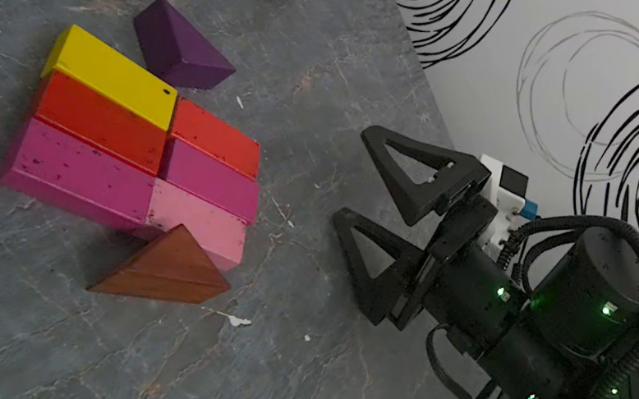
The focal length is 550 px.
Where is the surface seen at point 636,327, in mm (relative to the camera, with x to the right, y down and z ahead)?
(186, 73, 293)

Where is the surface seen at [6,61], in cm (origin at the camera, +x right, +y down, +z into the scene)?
(-14.2, -6.3, 32.1)

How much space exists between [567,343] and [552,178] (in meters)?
0.41

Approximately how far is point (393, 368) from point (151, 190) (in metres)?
0.23

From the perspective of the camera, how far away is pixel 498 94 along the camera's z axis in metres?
0.70

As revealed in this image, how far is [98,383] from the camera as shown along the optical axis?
295mm

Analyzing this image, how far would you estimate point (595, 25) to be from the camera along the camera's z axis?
2.025ft

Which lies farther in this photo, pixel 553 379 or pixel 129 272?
pixel 553 379

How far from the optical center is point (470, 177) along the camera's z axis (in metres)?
0.35

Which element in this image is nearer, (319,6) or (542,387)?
(542,387)

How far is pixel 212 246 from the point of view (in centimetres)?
34.9

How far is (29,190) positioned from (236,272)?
119 millimetres

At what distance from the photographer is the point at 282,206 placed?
425 mm

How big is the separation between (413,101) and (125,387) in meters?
0.44

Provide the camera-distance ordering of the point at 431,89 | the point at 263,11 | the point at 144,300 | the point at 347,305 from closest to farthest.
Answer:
the point at 144,300
the point at 347,305
the point at 263,11
the point at 431,89

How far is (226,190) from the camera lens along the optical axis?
372 mm

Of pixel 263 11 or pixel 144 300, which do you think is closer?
pixel 144 300

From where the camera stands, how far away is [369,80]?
0.58m

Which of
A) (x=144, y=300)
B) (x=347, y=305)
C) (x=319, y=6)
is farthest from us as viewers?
(x=319, y=6)

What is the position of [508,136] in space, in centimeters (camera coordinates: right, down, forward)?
(25.3, -7.9, 70.5)

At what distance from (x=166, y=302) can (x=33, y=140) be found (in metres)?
0.10

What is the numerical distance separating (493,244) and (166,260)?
21.9cm

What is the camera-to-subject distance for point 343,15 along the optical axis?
59.0 cm
